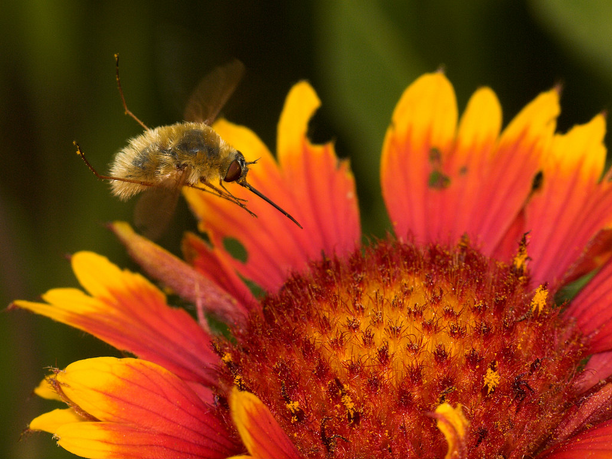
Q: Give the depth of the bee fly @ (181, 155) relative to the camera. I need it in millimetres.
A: 71 millimetres
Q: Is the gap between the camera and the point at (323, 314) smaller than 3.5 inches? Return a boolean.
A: true
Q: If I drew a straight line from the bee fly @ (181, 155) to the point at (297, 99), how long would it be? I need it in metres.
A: 0.016 metres
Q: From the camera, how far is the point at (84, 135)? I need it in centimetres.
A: 10.1 centimetres
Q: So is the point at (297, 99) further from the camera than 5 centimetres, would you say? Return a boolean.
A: true
